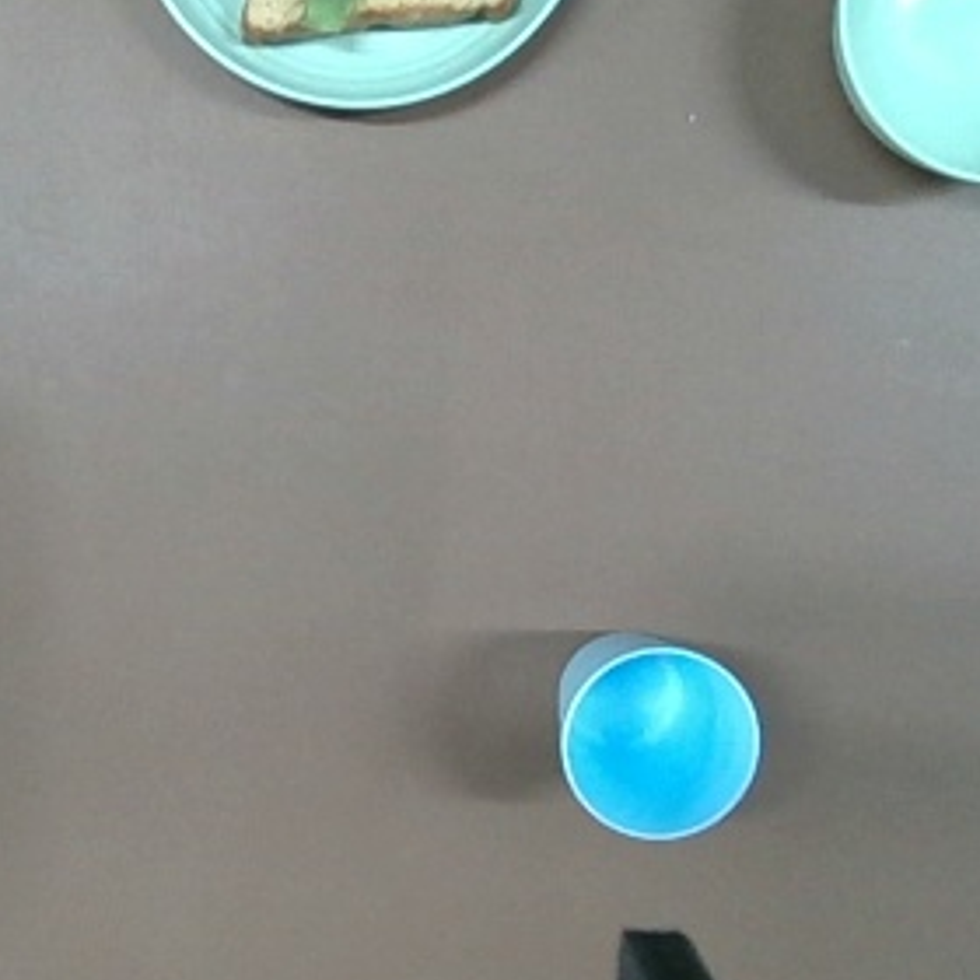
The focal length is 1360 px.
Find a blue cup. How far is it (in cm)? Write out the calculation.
Pixel: (656, 722)
Edges: (561, 736), (757, 736)
Span in the image = 757 - 561 = 196 px
Actual span: about 8.0 cm
Depth = focal length * actual span / span in the image = 1360 * 8.0 / 196 = 55.5 cm
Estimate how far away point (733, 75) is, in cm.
58.7
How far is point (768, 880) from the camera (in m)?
0.620
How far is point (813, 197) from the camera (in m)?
0.590
